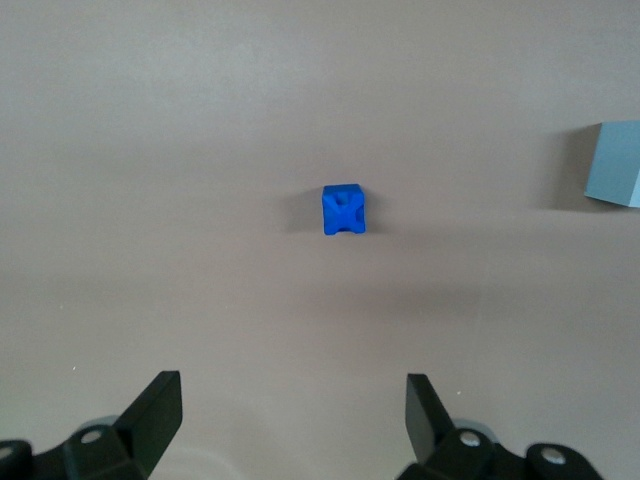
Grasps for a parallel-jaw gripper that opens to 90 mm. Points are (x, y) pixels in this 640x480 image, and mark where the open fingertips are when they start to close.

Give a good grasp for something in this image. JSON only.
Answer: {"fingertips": [[314, 212], [372, 207]]}

